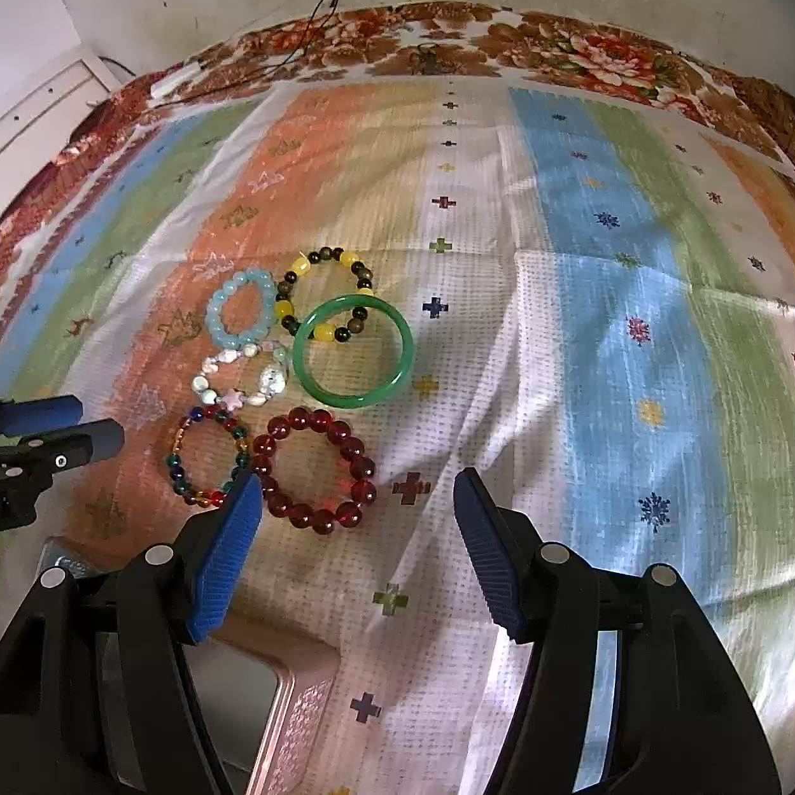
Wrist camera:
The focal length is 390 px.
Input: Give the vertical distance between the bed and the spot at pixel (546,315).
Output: about 0 mm
